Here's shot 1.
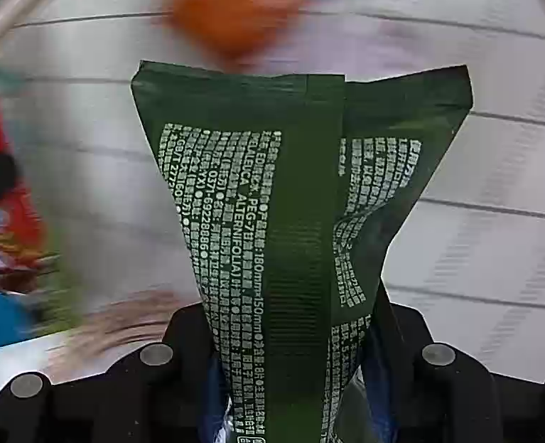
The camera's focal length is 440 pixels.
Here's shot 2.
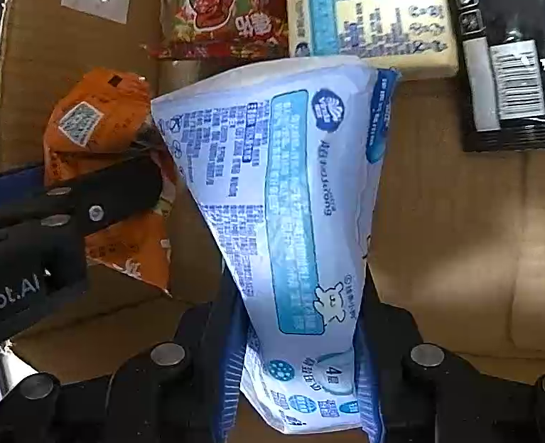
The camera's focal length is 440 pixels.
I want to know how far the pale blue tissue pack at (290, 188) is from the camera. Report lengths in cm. 9.0 centimeters
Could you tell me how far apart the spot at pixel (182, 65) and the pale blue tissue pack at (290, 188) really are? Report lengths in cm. 16.6 centimeters
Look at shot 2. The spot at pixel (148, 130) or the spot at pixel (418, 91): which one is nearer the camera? the spot at pixel (148, 130)
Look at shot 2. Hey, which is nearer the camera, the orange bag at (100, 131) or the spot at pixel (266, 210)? the spot at pixel (266, 210)
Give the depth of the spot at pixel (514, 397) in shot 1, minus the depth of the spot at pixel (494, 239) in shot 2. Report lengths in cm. -9.7 centimeters
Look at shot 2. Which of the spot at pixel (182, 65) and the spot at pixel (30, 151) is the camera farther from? the spot at pixel (182, 65)
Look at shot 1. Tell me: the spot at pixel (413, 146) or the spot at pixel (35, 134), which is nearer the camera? the spot at pixel (413, 146)
